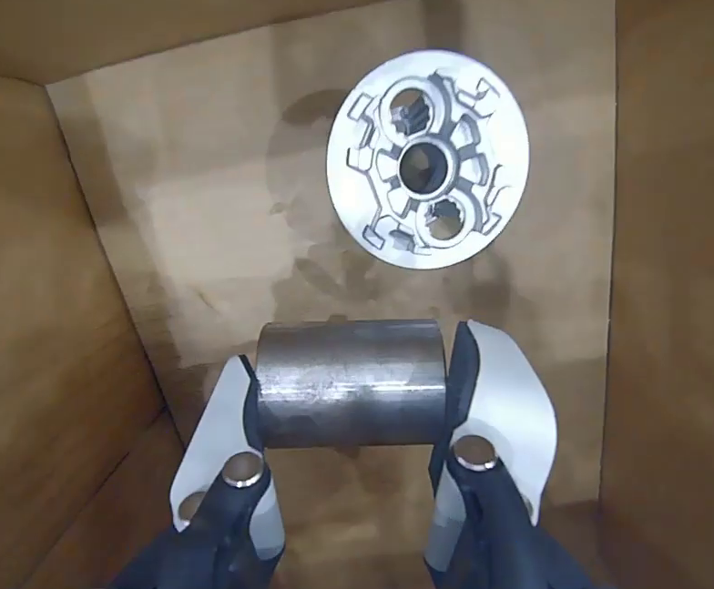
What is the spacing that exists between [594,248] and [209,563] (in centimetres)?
19.1

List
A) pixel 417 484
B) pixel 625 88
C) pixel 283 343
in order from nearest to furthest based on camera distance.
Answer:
pixel 283 343 < pixel 625 88 < pixel 417 484

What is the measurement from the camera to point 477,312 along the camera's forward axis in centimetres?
20.2

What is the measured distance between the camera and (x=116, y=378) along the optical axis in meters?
0.176

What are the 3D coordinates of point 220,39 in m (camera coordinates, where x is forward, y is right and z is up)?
(0.168, -0.051, 0.092)

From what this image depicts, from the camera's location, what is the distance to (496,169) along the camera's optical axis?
0.127m

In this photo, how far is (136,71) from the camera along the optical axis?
171 mm

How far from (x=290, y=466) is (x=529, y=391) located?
15.2 centimetres

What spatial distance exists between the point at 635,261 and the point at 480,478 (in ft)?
0.460

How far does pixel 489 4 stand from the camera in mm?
163

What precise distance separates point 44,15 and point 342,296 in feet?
0.441

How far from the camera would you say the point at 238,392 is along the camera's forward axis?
0.107 m

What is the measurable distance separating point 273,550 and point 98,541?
96mm

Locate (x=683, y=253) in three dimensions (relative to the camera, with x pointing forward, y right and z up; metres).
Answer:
(0.144, 0.110, 0.013)

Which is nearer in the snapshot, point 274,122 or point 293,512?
point 274,122

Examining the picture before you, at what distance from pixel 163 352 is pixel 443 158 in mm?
153

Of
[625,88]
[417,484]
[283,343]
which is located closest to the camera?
[283,343]

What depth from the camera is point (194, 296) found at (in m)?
0.198

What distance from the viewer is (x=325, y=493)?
0.222 meters

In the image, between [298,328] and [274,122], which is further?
[274,122]

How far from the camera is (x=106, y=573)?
0.141 m

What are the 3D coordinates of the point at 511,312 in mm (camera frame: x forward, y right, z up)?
(202, 70, -11)

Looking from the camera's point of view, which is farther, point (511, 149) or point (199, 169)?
point (199, 169)
